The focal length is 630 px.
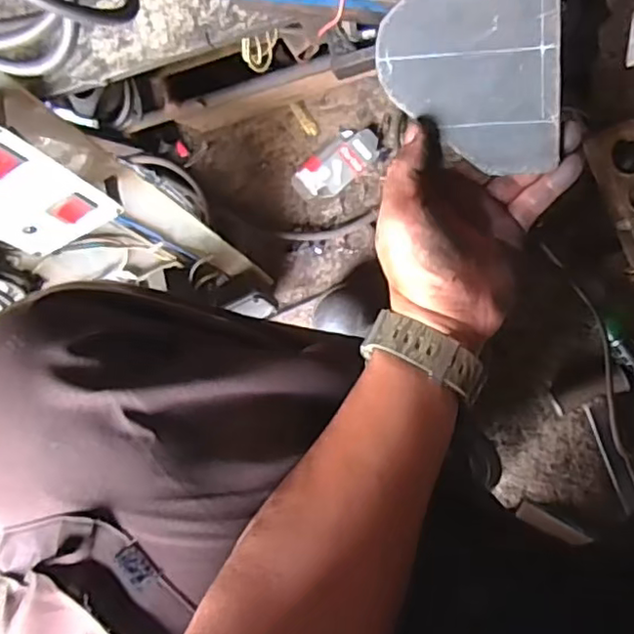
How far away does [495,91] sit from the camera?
0.359 meters

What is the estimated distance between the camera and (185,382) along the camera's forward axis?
1.105ft

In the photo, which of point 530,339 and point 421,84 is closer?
point 421,84

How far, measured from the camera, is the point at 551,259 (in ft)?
2.264

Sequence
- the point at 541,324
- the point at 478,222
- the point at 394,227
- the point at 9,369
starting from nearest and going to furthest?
the point at 9,369 < the point at 394,227 < the point at 478,222 < the point at 541,324

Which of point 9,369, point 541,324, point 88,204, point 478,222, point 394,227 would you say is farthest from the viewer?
point 541,324

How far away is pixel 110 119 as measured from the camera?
0.667m

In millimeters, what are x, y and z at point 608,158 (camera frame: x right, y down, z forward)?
(311, -168, 635)

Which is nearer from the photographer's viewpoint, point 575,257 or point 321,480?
point 321,480

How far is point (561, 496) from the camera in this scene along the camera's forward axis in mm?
728

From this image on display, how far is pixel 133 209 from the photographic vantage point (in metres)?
0.577

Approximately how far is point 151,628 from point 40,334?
0.519 feet

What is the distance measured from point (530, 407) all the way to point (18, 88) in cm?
58.6

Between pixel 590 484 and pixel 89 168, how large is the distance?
2.030 ft

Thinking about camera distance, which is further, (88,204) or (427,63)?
(88,204)

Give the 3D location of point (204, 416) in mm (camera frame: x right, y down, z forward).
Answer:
(-57, 52, 346)

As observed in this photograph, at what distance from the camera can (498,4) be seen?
1.128 feet

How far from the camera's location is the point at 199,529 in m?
0.346

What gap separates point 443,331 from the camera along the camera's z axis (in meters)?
0.356

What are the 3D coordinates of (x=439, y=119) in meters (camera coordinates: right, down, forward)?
(0.075, -0.119, 0.372)

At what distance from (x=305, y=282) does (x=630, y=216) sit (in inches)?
14.68

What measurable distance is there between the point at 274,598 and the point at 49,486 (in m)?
0.119

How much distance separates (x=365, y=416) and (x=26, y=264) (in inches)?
15.77
